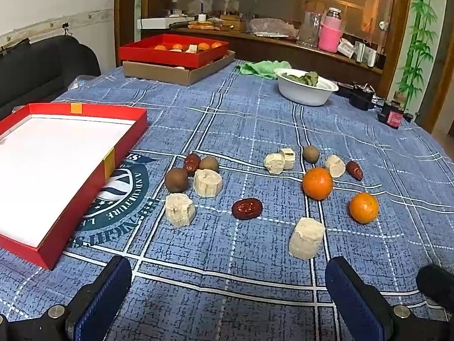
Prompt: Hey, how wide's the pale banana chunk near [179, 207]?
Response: 2.7 cm

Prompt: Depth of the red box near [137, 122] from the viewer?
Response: 30.8 cm

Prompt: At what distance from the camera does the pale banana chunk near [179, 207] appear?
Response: 21.1 cm

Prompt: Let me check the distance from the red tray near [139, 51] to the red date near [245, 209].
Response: 52.8 cm

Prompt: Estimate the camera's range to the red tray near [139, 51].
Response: 52.2 cm

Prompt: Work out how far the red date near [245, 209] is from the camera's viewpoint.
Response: 22.2 cm

